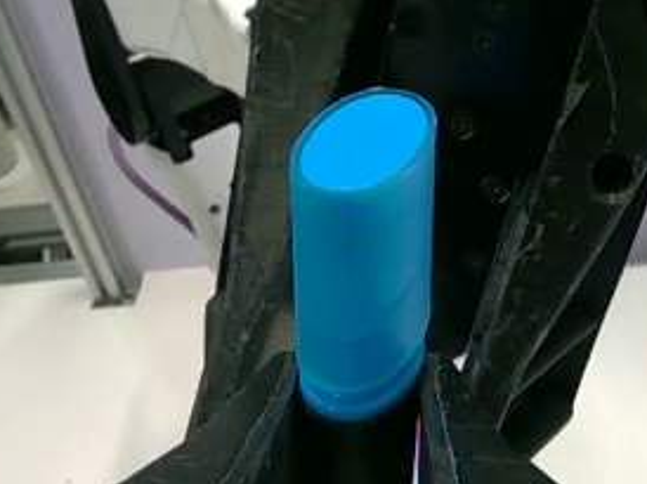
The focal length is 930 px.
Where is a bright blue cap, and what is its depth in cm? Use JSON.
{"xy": [364, 161], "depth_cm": 10.7}
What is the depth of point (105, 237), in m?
0.964
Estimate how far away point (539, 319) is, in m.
0.166
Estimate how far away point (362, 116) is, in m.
0.114
